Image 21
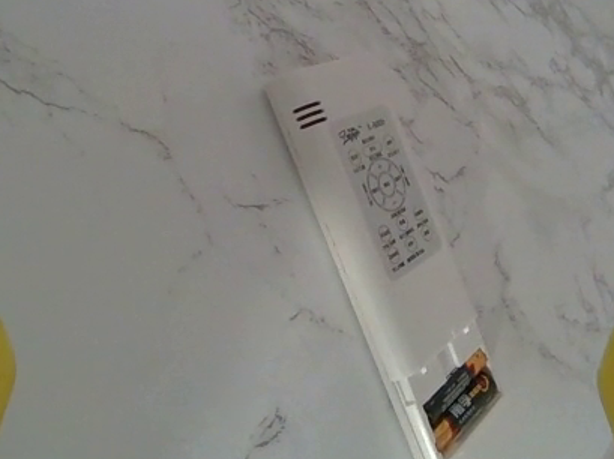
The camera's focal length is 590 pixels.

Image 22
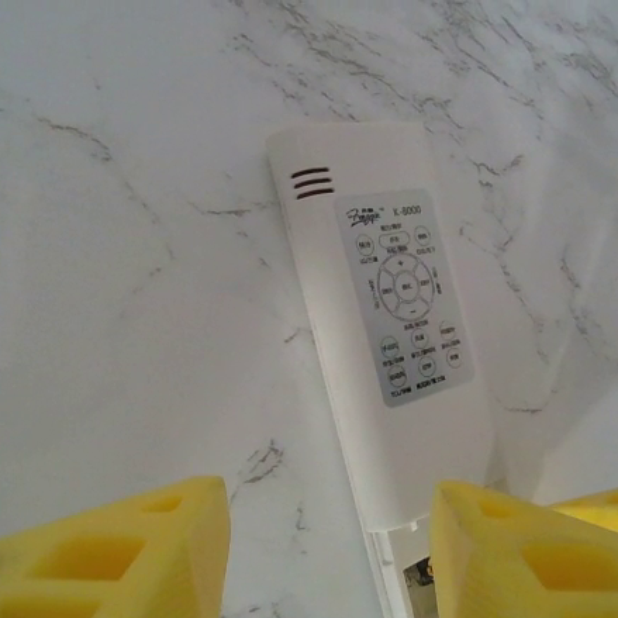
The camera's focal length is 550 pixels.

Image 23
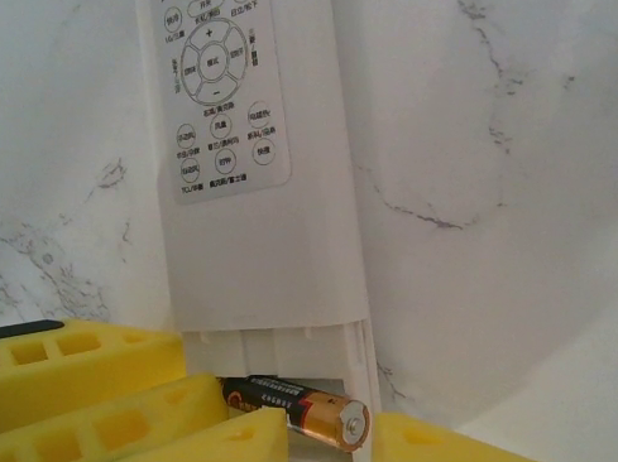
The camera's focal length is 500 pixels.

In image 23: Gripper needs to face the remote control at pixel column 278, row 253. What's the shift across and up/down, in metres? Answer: left 0.012, up 0.022
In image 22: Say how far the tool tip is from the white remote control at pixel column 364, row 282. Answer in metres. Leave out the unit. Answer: 0.076
